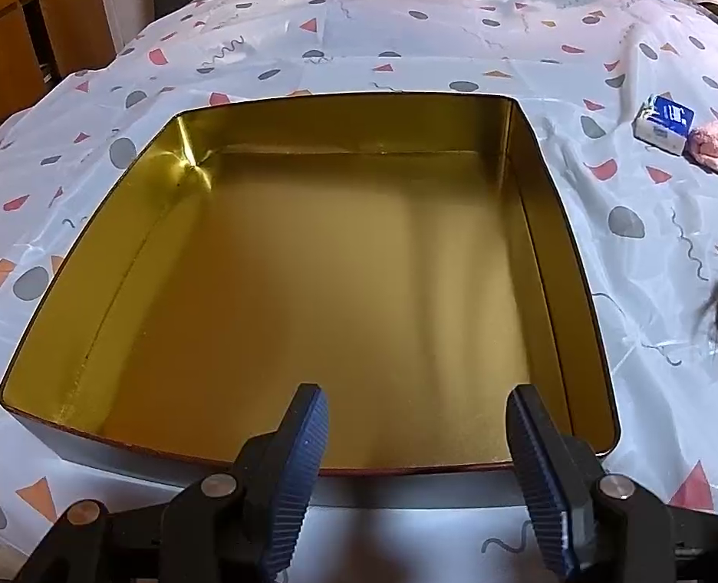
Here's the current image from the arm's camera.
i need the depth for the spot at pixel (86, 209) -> I'd say 369mm.
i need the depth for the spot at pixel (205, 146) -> I'd say 378mm.
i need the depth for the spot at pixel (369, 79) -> I'd say 476mm.
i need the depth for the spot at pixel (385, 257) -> I'd say 290mm.
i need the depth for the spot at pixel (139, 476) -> I'd say 196mm.
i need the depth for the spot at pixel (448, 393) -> I'd say 227mm.
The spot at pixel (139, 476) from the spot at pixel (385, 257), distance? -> Approximately 189mm.
